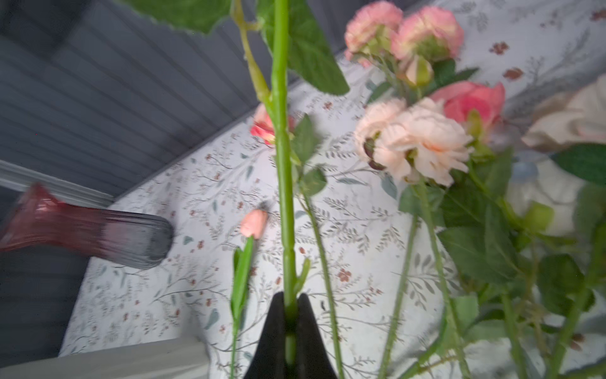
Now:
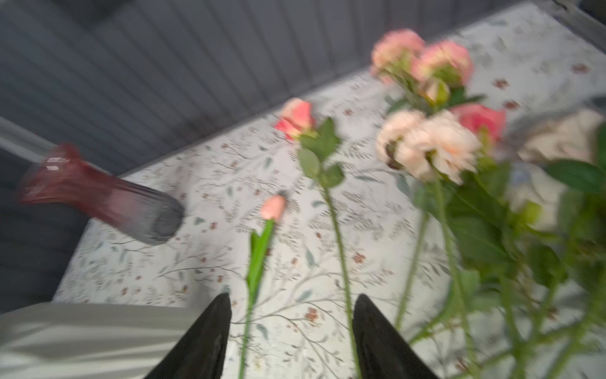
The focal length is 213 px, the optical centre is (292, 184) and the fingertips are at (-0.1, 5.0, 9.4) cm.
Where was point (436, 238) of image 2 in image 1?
[428, 248]
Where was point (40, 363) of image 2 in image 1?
out of view
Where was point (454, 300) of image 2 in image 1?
[448, 332]
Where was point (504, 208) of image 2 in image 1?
[504, 212]
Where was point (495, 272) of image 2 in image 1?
[498, 291]
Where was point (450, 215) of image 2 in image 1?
[441, 222]
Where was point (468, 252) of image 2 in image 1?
[463, 269]
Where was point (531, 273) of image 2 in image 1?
[541, 298]
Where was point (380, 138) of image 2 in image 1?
[357, 135]
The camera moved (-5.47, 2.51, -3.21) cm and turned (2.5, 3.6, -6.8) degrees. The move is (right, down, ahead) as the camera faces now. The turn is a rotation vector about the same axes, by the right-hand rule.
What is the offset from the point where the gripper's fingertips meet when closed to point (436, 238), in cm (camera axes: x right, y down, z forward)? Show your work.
In image 1: (428, 248)
Lens distortion: small
Corrected for the turn = (428, 248) rotated by (-2.5, -3.6, 6.8) degrees = (403, 270)
Parallax in x = 403 - 436 = -33 px
Pixels from centre = 403 - 292 = 111 px
Depth = (focal length * move right - pixels from centre * move ahead) / parallax = (213 * (-5.47) - 111 * (-3.21)) / (-33) = (-1165.11 - (-356.31)) / (-33) = -808.8 / (-33) = 24.5 cm
Right of the camera ≈ 16.8 cm
Down from the camera ≈ 5.9 cm
From the fingertips = (right, down, depth) - fingertips = (16.8, 5.9, 24.5) - (-0.1, 5.0, 9.4) = (16.9, 0.9, 15.1) cm
If I closed now, would that point be between the fingertips? no
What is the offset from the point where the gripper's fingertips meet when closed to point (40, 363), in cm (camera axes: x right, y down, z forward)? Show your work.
In image 1: out of view, so can't triangulate
Depth by eye ≈ 15.7 cm
Right of the camera ≈ -18.6 cm
Down from the camera ≈ 12.5 cm
From the fingertips = (right, down, depth) - fingertips = (-18.6, 12.5, 15.7) - (-0.1, 5.0, 9.4) = (-18.5, 7.5, 6.3) cm
If I closed now, would that point be between the fingertips? no
